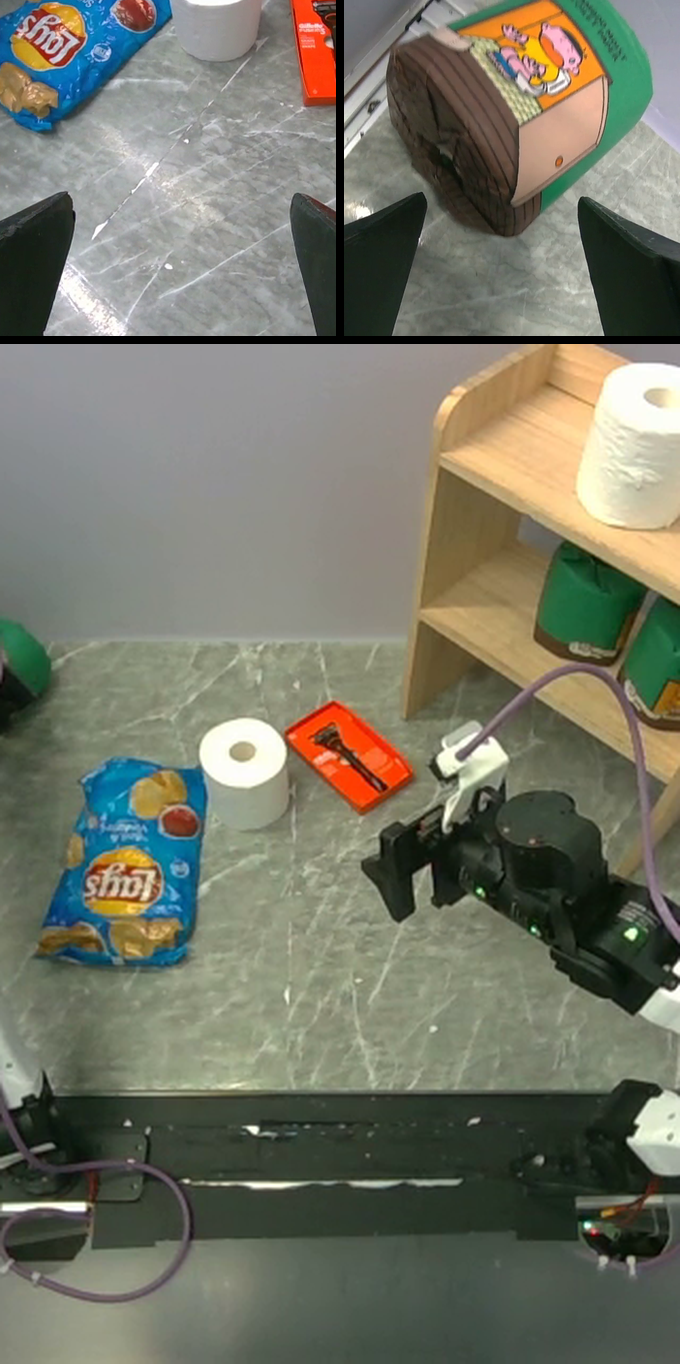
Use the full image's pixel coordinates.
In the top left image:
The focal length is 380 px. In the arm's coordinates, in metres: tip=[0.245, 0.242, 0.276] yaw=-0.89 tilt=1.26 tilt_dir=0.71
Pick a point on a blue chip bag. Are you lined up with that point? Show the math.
Blue chip bag: at (57, 27)
Spot straight below the gripper: (217, 268)
Error right in the picture ≈ -0.189 m
Error up in the picture ≈ 0.287 m
Picture right, in the arm's axes = (cos(yaw), sin(yaw)) = (cos(-0.89), sin(-0.89)) = (0.629, -0.777)
Picture up, in the arm's axes = (-sin(yaw), cos(yaw)) = (0.777, 0.629)
Move = error right * picture right + error up * picture up = -0.189 * (0.629, -0.777) + 0.287 * (0.777, 0.629) = (0.104, 0.327) m
New position = tip + move = (0.245, 0.242) + (0.104, 0.327) = (0.349, 0.569) m
Length of the move = sqrt(0.104^2 + 0.327^2) = 0.343 m
Lined up (within 0.02 m)? 0.343 >= 0.02, so no
